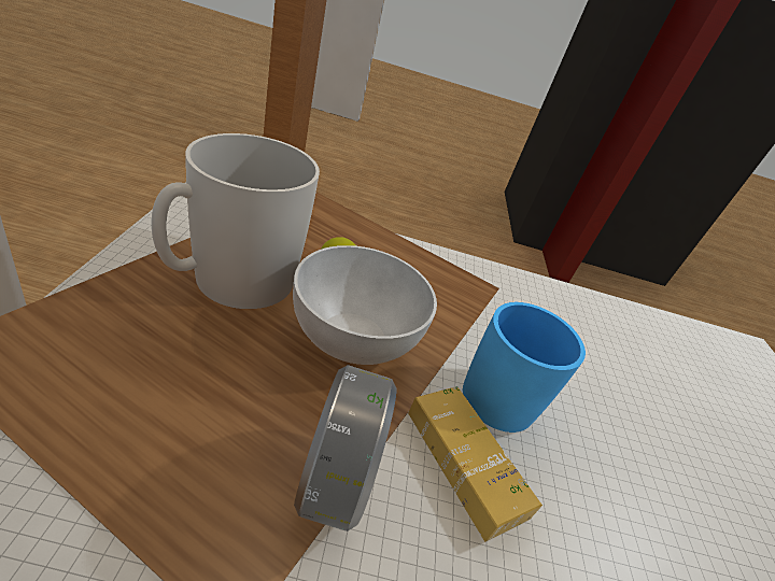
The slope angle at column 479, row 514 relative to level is 90°.
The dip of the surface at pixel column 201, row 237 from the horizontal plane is 87°.
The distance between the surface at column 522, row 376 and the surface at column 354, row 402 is 138mm.
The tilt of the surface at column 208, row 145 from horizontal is 89°.
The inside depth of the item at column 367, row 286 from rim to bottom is 53mm.
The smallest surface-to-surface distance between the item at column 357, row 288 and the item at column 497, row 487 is 33mm.
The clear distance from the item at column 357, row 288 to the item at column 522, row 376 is 40mm.
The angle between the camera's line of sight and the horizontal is 36°.
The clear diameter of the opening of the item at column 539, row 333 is 63mm.
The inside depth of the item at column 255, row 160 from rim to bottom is 108mm.
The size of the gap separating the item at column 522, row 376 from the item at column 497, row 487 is 11mm.
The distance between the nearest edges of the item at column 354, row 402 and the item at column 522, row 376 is 86mm.
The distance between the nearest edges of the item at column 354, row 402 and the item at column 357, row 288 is 33mm.
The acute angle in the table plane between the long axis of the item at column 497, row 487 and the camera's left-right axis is 62°.
